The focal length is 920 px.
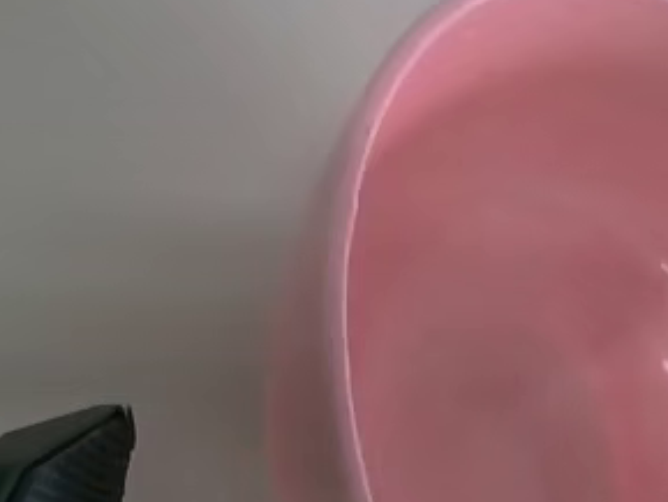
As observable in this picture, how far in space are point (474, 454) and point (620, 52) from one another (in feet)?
0.226

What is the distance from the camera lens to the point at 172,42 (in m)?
0.155

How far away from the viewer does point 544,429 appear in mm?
163

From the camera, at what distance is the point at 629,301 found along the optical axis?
0.172 m

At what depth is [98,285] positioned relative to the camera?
13.0 cm

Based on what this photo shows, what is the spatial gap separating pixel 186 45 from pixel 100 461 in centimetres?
8.6

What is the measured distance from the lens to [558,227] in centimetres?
17.0

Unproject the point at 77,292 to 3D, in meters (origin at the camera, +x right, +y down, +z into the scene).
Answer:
(-0.036, 0.006, 0.129)

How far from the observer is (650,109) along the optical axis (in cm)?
15.9

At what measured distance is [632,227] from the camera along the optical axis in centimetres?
17.2

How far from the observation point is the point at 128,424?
0.099 m

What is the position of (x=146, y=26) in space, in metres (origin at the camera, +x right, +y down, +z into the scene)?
(-0.031, -0.037, 0.154)

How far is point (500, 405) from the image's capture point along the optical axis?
159 mm

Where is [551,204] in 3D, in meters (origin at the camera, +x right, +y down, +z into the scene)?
(0.040, -0.008, 0.168)
